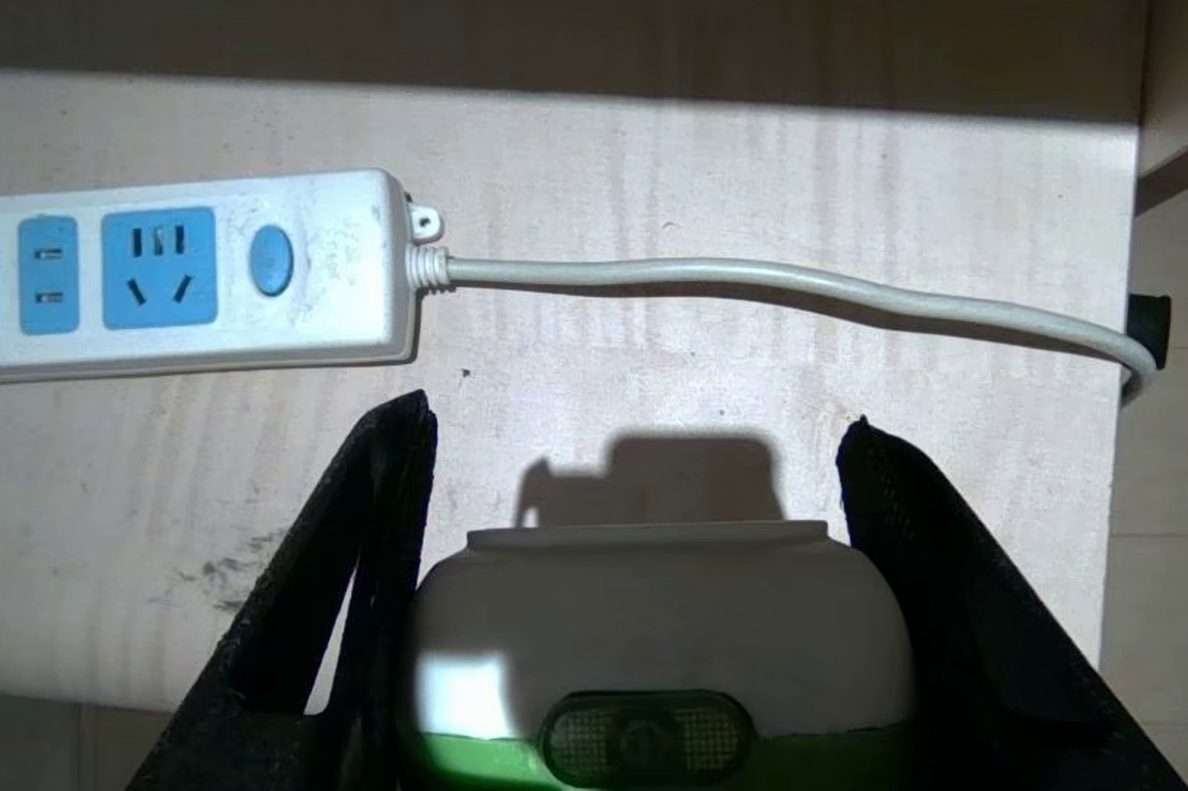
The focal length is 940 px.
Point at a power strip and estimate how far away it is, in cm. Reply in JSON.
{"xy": [203, 274], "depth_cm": 27.3}
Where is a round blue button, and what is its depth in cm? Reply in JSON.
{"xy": [268, 260], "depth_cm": 27.1}
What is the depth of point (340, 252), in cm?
26.9
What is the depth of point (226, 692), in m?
0.078
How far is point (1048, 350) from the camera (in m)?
0.285
